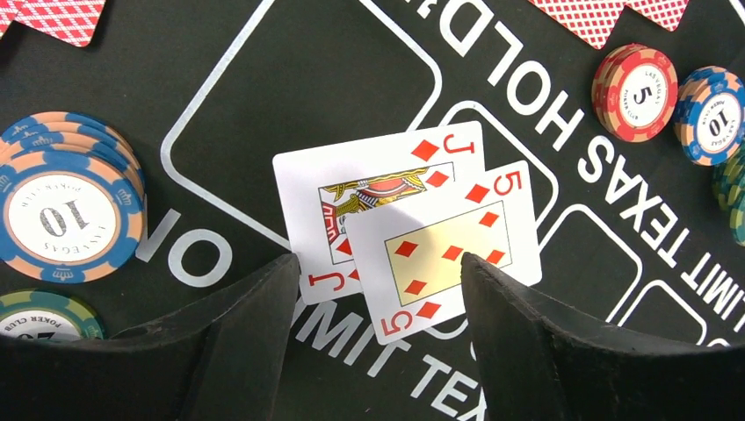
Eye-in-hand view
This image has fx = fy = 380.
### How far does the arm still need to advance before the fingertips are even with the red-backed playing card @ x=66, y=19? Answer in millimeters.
Roughly 37 millimeters.

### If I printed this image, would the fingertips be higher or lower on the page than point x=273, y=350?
In the image, the fingertips appear higher than point x=273, y=350.

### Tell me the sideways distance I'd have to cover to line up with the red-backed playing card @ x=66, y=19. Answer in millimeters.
Something like 91 millimeters to the left.

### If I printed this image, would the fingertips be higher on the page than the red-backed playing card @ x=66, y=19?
No.

